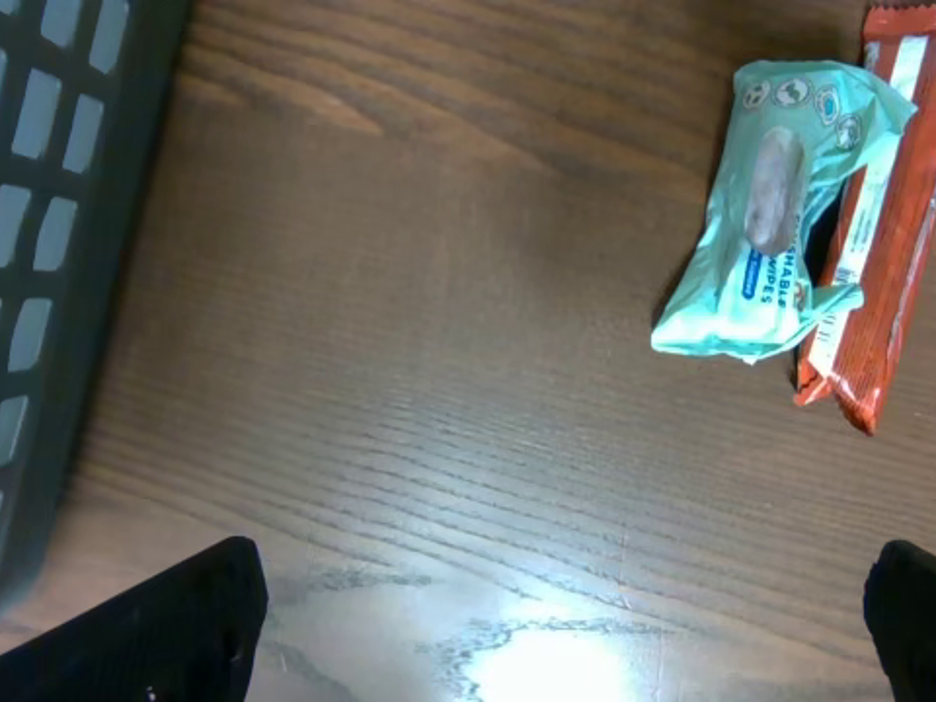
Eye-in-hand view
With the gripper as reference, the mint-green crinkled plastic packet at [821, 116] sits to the right.
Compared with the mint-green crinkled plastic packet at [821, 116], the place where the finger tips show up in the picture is lower.
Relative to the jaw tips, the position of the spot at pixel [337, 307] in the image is higher.
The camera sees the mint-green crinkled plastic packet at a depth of 221 millimeters.
